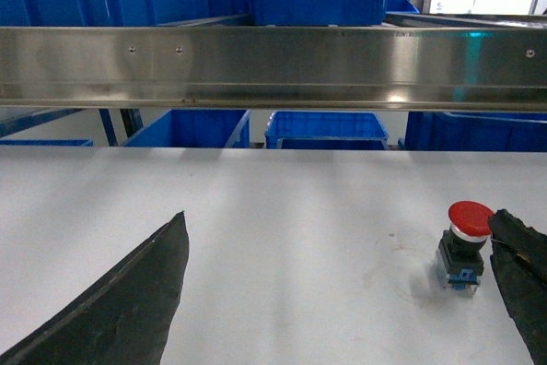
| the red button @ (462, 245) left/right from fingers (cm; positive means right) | +11.7 |
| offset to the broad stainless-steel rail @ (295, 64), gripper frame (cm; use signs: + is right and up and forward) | -1.9, -6.2, +35.3 |
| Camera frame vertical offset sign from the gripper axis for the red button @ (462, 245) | down |
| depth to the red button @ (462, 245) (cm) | 29.7 |
